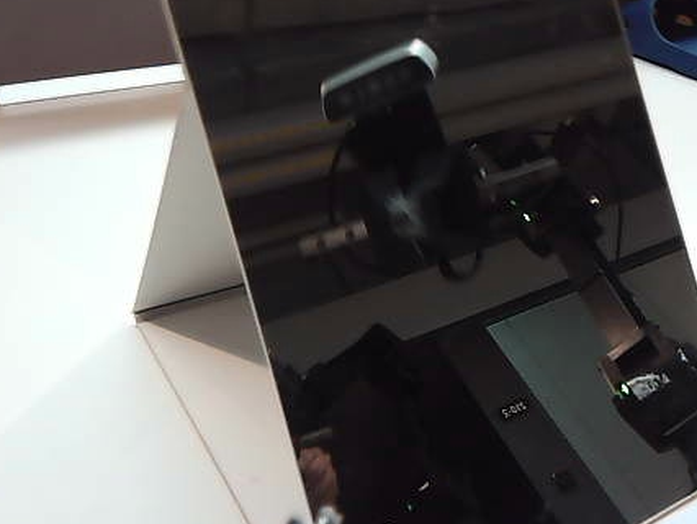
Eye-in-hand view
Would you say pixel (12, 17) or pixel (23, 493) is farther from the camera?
pixel (12, 17)
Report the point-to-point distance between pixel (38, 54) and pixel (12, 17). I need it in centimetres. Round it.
around 4 cm
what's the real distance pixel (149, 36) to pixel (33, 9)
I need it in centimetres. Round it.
around 11 cm
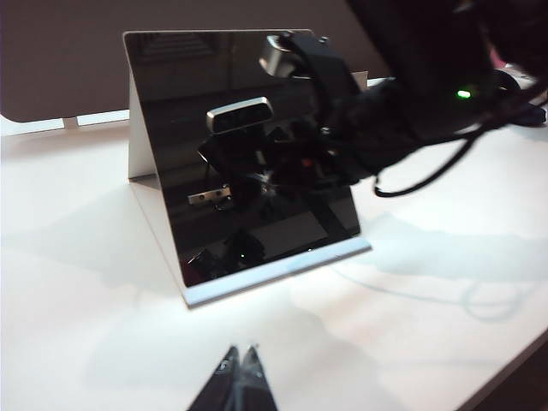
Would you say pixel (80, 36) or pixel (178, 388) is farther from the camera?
pixel (80, 36)
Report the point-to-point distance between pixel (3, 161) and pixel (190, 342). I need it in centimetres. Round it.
around 45 cm
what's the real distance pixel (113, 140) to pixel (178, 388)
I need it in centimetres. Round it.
around 49 cm
